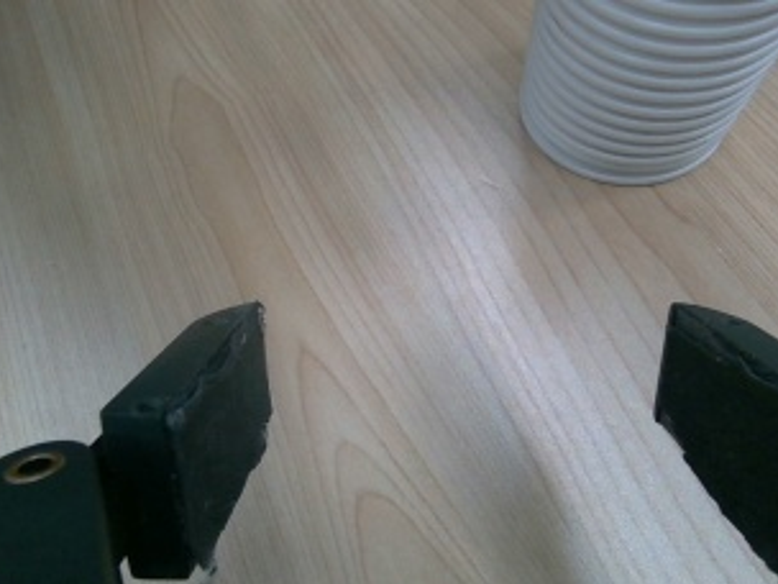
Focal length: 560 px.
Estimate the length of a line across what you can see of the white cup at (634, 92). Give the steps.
Physical span ≈ 6.8 cm
Opposite edges: (523, 92), (753, 92)
Span in the image = 753 - 523 = 230 px
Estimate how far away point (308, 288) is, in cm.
17.8
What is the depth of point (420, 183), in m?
0.191
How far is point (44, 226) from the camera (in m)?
0.193
